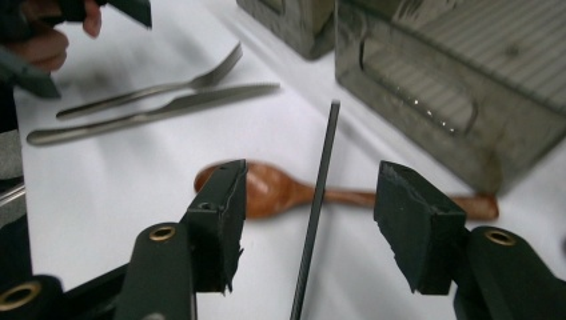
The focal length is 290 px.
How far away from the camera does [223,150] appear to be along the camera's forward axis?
0.227 metres

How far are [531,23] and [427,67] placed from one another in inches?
7.25

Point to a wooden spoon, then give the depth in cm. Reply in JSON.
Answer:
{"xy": [280, 191], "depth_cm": 18.3}

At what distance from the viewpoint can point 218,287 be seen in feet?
0.238

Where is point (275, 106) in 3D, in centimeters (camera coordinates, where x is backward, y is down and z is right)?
(-24.5, -4.6, -0.6)

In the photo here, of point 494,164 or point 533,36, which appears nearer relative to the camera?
point 494,164

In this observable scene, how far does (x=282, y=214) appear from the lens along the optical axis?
7.44 inches

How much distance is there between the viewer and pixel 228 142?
23.0cm

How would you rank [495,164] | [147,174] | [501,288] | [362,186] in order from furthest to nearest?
1. [147,174]
2. [362,186]
3. [495,164]
4. [501,288]

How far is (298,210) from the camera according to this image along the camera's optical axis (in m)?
0.189

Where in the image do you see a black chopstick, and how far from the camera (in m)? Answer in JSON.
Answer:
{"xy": [319, 200], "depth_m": 0.176}

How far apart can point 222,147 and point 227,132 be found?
1.5 centimetres

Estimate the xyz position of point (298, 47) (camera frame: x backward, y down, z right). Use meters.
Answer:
(-0.268, -0.105, 0.014)

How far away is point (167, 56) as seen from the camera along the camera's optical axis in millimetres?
310

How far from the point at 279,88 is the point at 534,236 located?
201 mm

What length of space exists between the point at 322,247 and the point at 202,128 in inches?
5.48

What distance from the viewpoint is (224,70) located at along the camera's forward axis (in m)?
0.272

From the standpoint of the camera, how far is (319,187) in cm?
18.0

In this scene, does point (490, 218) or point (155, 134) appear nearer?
point (490, 218)
